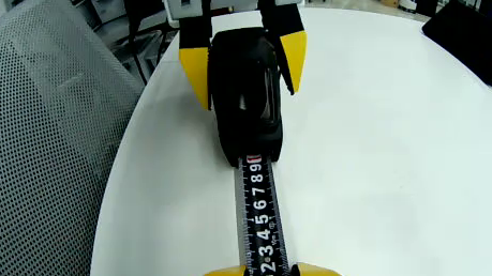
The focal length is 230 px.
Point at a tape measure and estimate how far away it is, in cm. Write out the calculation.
Pixel: (262, 228)
Edge pixels: (241, 232), (281, 227)
Span in pixels = sqrt((281 - 241)^2 + (232 - 227)^2) = 40 px
Real span: about 2.3 cm
Depth = focal length * real span / span in pixels = 230 * 2.3 / 40 = 13.2 cm
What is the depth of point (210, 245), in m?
0.136
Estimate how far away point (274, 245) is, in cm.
12.3
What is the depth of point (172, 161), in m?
0.181
